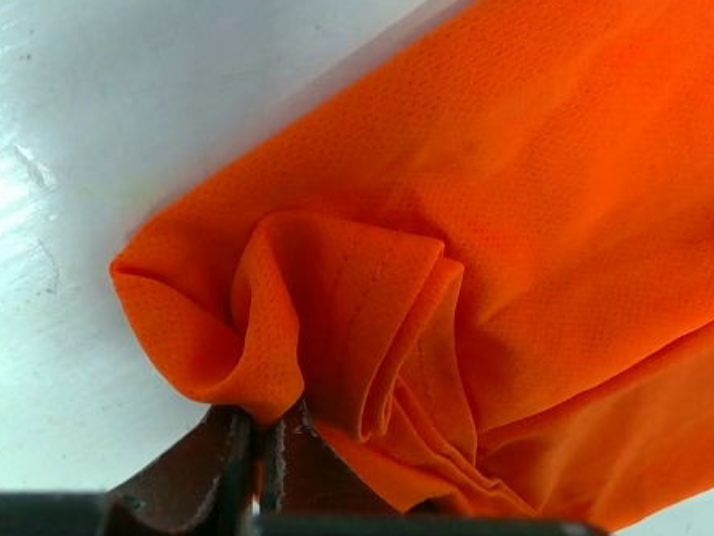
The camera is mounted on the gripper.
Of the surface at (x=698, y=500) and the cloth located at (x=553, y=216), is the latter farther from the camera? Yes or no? no
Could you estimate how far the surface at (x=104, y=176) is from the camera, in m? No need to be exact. 0.11 m
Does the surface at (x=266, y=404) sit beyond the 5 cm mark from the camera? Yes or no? yes
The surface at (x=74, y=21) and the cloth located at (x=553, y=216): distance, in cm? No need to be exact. 10 cm
